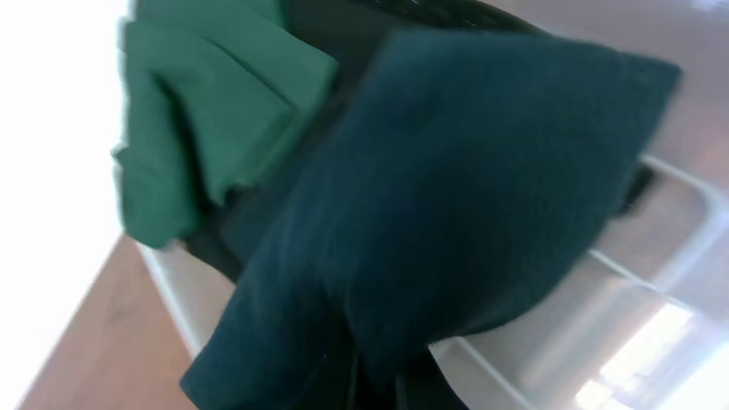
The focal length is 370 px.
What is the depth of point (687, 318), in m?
0.208
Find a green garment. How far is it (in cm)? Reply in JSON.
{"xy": [229, 80], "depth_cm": 21.5}
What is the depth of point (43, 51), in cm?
38.9
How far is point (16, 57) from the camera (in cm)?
37.8
